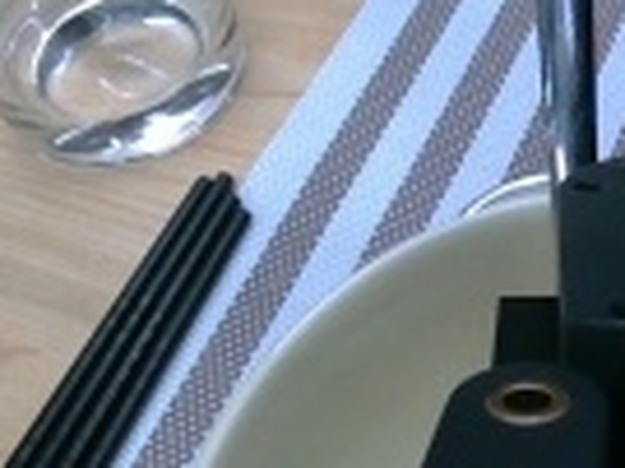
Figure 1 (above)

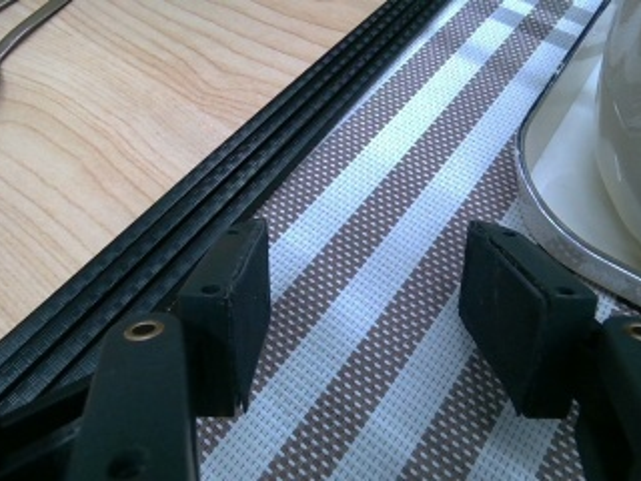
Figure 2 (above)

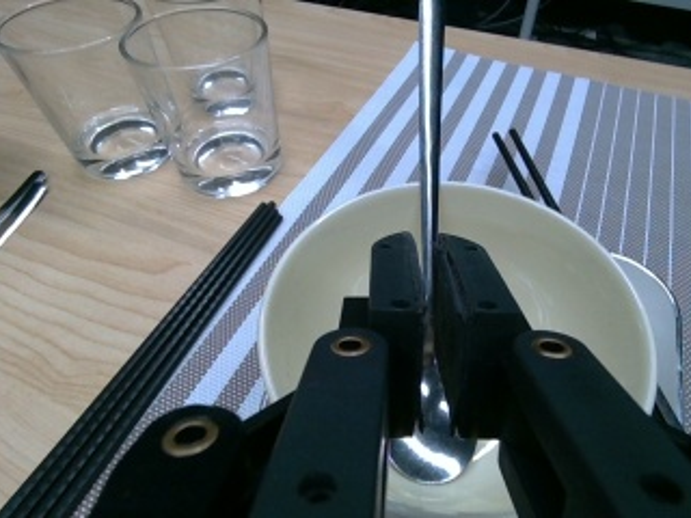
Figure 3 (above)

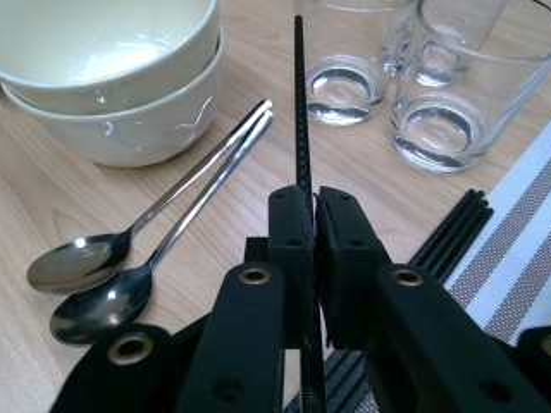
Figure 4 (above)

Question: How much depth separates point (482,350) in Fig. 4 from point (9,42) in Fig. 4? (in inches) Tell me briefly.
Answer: The gap is 5.6 in.

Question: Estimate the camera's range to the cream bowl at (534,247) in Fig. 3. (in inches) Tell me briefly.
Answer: It's about 7.0 in away.

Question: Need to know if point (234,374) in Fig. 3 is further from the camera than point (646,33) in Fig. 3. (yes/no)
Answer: No

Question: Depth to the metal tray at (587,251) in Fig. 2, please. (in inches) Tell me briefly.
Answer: Roughly 3.9 in.

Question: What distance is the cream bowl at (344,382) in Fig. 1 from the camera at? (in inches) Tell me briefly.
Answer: Looks like 6.0 in.

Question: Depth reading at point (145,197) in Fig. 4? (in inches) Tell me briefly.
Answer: I'd say 8.9 in.

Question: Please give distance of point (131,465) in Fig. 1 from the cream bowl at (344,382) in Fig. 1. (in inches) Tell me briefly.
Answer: approx 3.3 in

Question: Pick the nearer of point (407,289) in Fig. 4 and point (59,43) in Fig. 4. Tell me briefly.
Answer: Point (407,289) in Fig. 4 sits closer.

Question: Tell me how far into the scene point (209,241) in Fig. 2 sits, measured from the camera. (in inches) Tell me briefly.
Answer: Roughly 4.6 in.

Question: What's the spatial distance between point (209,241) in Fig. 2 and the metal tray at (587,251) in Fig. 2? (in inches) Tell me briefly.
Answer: Estimated: 3.7 in.

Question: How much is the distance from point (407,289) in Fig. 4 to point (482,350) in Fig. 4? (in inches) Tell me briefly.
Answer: It comes to 0.6 in.

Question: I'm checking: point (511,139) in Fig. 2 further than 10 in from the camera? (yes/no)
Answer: No

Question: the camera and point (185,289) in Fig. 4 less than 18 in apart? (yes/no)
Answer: Yes

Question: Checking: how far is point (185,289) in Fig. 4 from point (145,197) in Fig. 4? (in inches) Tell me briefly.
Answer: They're about 2.7 in apart.

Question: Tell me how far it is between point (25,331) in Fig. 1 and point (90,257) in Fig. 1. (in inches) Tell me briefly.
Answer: 0.9 in or so.

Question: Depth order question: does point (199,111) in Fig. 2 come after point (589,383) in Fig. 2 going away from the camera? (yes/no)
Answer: Yes

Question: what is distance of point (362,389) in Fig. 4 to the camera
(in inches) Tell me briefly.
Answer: About 6.4 in.

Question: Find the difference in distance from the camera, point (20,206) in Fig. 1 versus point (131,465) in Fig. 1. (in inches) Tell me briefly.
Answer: Roughly 1.9 in farther from the camera.

